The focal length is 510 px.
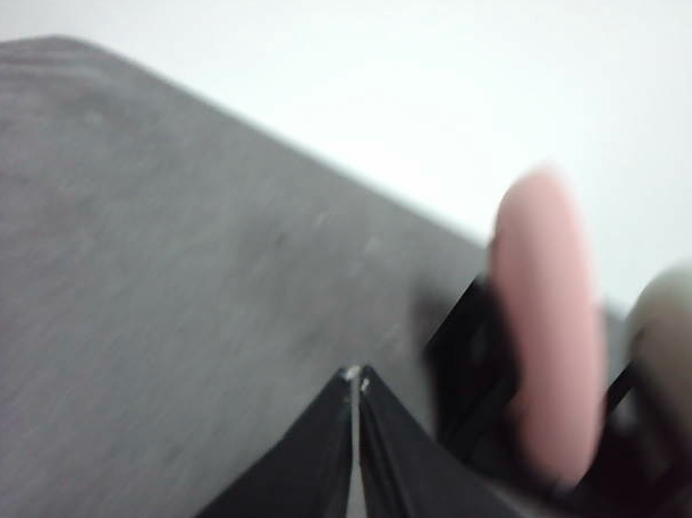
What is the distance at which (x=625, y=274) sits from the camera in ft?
2.54

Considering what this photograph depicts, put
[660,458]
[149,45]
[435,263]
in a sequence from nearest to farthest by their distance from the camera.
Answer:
[660,458], [435,263], [149,45]

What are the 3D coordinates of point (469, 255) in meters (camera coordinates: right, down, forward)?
(0.169, -0.005, 0.703)

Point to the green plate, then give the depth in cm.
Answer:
(674, 362), 35.2 cm

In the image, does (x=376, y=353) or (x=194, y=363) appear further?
(x=376, y=353)

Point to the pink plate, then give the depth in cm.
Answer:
(546, 328), 28.7 cm

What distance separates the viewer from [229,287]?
38.4cm

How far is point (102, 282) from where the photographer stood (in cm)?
32.6

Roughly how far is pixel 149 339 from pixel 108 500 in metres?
0.10

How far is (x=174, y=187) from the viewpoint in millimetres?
471

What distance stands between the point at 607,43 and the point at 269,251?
504 millimetres

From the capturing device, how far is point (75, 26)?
673mm

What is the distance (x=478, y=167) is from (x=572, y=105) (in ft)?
0.46

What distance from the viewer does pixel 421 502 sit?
70 mm

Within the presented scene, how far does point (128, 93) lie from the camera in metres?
0.60

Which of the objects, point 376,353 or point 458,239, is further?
point 458,239

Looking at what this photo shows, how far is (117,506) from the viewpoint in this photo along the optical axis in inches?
8.65

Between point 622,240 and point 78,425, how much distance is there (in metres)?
0.74

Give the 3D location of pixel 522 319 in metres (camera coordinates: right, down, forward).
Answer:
(0.105, 0.036, 0.304)
